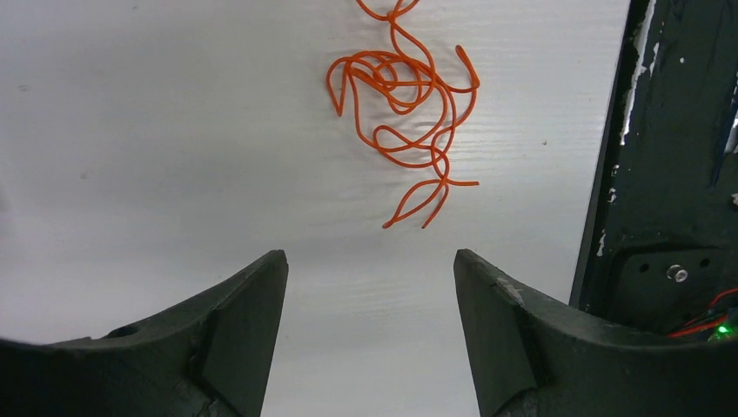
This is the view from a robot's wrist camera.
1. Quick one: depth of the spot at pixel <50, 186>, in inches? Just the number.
7.2
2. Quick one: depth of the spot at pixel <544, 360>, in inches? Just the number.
2.8
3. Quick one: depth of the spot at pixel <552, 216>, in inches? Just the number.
8.6
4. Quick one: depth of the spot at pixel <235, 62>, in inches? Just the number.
6.8
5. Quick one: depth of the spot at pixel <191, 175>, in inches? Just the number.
7.4
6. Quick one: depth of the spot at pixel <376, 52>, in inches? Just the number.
6.9
